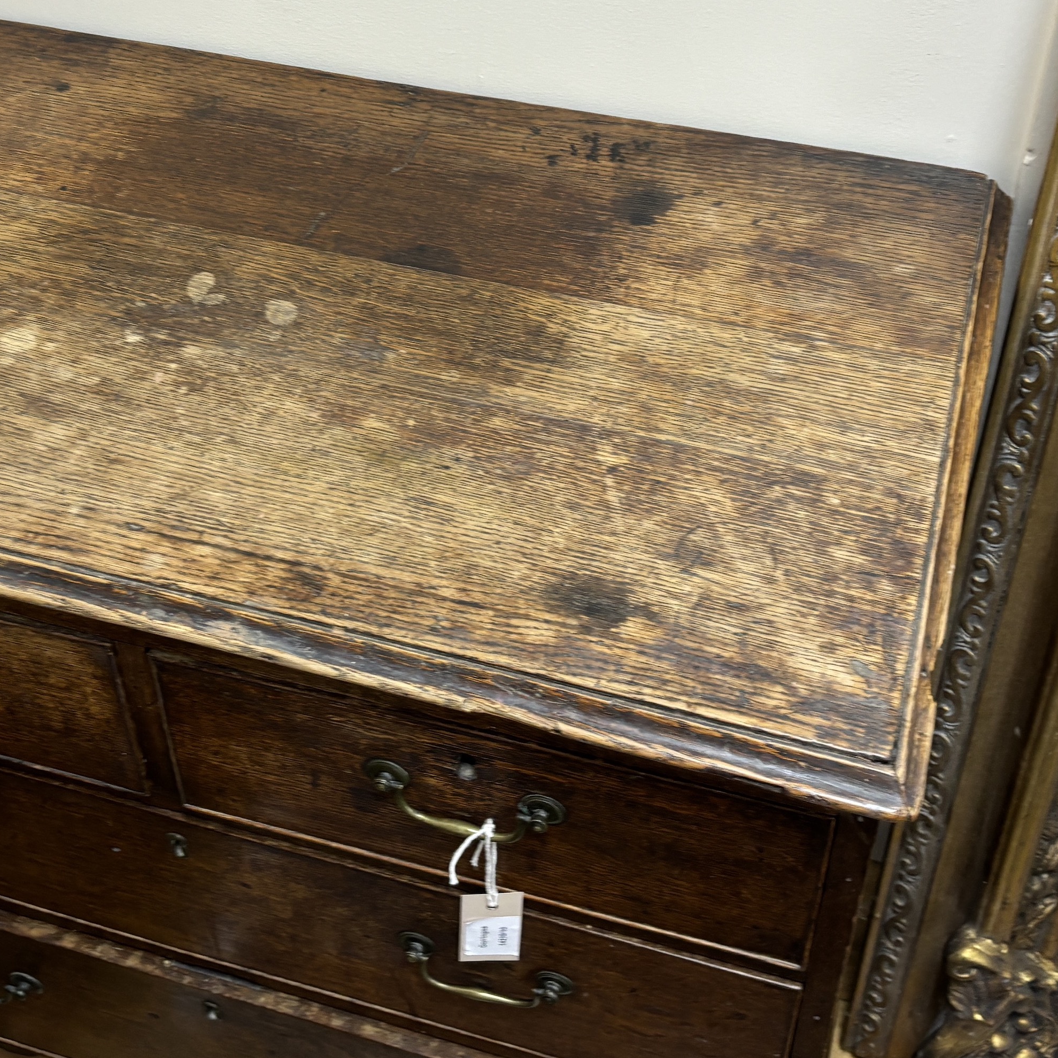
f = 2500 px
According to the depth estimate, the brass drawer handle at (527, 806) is 149 cm from the camera.
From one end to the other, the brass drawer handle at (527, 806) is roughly 12 cm.
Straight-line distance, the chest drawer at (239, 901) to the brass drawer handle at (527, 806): 29 cm.
